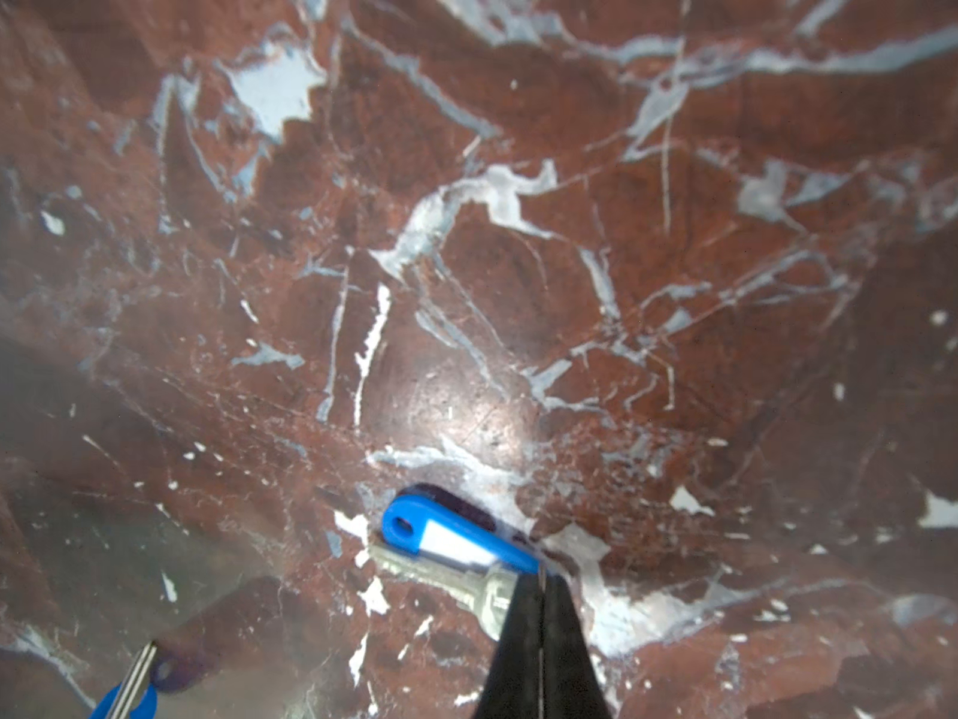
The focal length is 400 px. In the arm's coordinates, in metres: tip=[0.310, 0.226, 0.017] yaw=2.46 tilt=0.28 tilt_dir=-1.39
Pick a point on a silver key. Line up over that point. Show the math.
Silver key: pixel (481, 592)
Where the gripper would land: (547, 564)
Error right in the image ≈ -0.016 m
Error up in the image ≈ -0.007 m
Image right, in the arm's axes = (cos(yaw), sin(yaw)) = (cos(2.46), sin(2.46)) = (-0.777, 0.630)
Image up, in the arm's axes = (-sin(yaw), cos(yaw)) = (-0.630, -0.777)
Move = error right × image right + error up × image up = -0.016 × (-0.777, 0.630) + (-0.007) × (-0.630, -0.777) = (0.017, -0.005) m
New position = tip + move = (0.310, 0.226) + (0.017, -0.005) = (0.327, 0.221) m
Length of the move = √(0.017² + (-0.005)²) = 0.018 m
Already lined up (within 0.02 m)? 0.018 < 0.02, so yes
